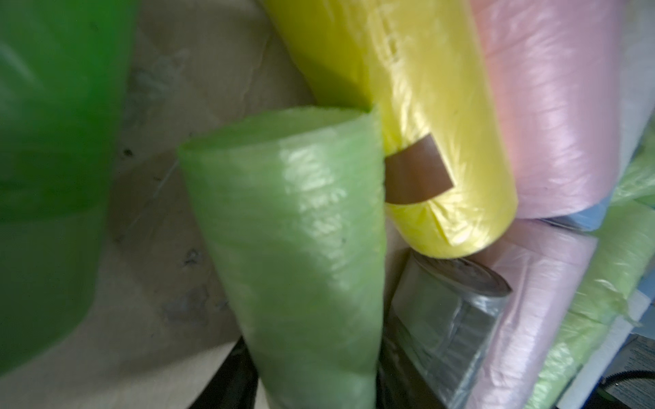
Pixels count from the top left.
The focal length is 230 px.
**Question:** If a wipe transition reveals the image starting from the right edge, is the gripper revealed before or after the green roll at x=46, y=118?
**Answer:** before

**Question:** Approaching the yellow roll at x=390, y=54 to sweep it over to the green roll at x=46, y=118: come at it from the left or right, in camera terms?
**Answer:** right

